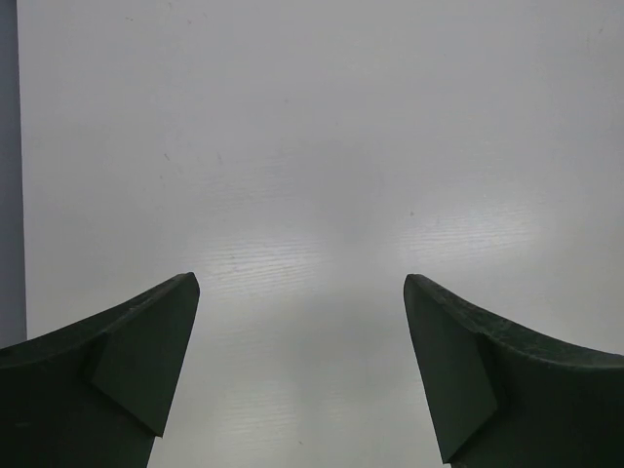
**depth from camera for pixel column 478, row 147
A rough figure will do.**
The camera is 41 centimetres from pixel column 478, row 147.

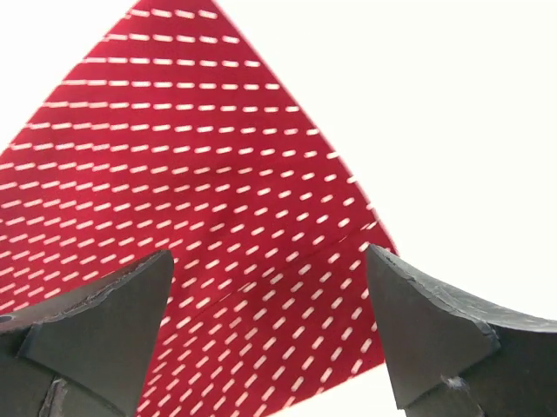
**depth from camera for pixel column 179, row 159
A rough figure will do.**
The camera is 19 centimetres from pixel column 179, row 159.

